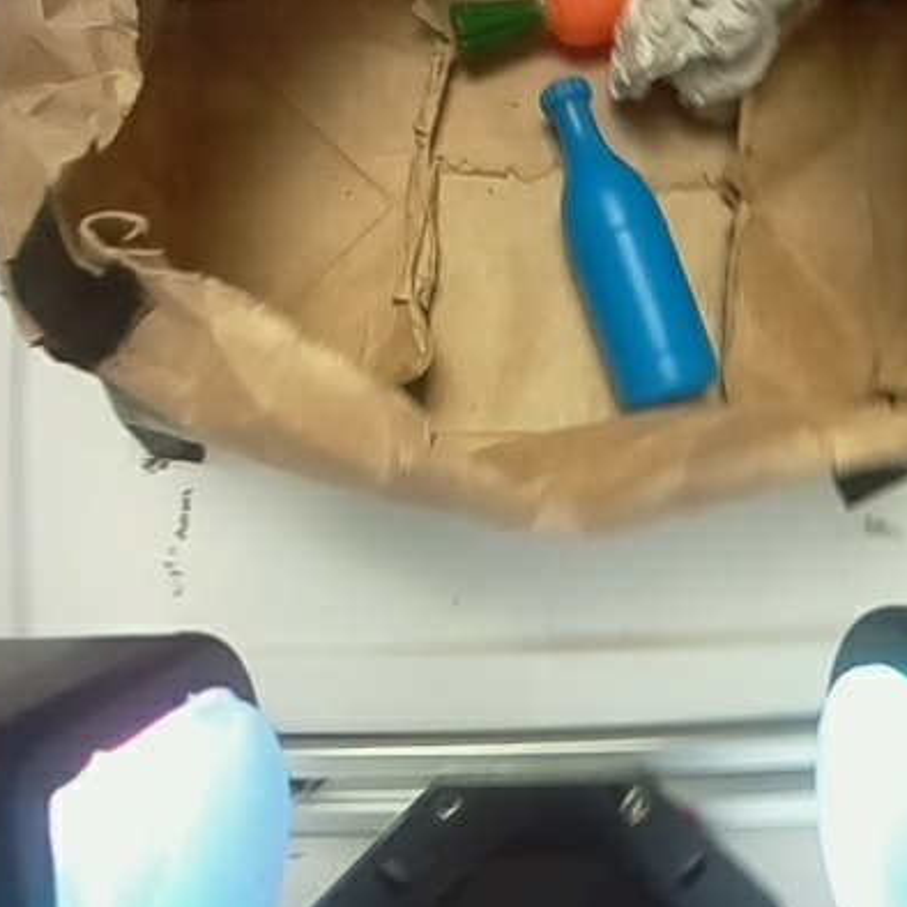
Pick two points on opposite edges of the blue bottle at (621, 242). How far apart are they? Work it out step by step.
Real span ≈ 3.3 cm
Edge pixels: (570, 261), (668, 226)
Apparent span = √((668 − 570)² + (261 − 226)²) = 104 px
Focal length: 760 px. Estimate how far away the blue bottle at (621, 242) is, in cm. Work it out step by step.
Distance from the camera = focal length × real span ÷ apparent span = 760 × 3.3 ÷ 104 = 24.1 cm
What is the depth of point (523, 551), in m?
0.257
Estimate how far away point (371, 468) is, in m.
0.131
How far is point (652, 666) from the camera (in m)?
0.255
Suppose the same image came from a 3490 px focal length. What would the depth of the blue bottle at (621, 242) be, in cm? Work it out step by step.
Distance from the camera = focal length × real span ÷ apparent span = 3490 × 3.3 ÷ 104 = 110.7 cm
